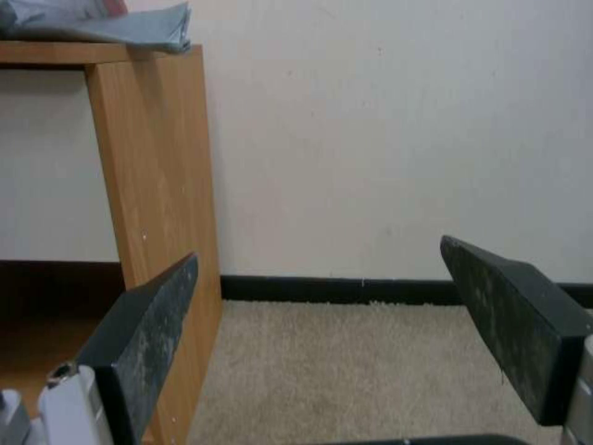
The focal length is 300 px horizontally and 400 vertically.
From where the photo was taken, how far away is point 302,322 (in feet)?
2.379

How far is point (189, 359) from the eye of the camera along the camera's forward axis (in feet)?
1.652

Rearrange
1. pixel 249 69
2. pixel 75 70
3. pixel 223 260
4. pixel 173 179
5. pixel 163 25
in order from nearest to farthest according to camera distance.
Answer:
pixel 75 70 → pixel 163 25 → pixel 173 179 → pixel 249 69 → pixel 223 260

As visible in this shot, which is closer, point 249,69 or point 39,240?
point 39,240

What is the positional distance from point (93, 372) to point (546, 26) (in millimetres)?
804

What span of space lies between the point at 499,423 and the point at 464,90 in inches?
19.15

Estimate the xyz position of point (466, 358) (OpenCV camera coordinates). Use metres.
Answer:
(0.370, 0.224, 0.655)

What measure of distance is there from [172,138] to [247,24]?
25.9cm

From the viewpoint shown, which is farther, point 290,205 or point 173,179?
point 290,205

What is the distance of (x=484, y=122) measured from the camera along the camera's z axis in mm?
644

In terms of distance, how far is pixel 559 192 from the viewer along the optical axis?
2.298ft

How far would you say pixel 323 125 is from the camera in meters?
0.644

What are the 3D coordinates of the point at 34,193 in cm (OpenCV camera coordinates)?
(-27.1, -2.2, 30.6)

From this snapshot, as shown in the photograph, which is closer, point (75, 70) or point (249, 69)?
point (75, 70)

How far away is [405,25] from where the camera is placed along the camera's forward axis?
0.581 m

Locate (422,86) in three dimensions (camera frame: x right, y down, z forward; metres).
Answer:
(0.257, -0.210, 0.620)

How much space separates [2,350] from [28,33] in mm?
450

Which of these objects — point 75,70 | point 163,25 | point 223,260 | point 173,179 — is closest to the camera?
point 75,70

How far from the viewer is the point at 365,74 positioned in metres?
0.610

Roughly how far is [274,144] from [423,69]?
326mm

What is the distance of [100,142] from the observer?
0.286 meters

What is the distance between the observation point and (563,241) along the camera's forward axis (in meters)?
0.744

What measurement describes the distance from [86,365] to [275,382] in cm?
56.9
